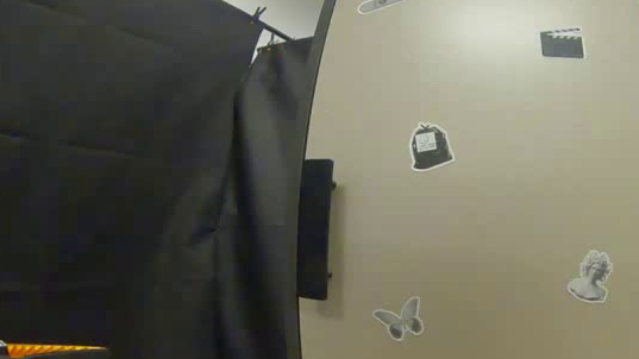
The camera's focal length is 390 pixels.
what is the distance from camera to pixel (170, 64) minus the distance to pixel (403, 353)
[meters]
0.82 metres
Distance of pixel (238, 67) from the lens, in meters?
1.38 metres
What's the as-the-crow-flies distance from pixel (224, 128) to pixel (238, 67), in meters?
0.29 metres
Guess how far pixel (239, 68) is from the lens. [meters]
1.38 metres
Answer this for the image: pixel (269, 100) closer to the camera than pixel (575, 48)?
No
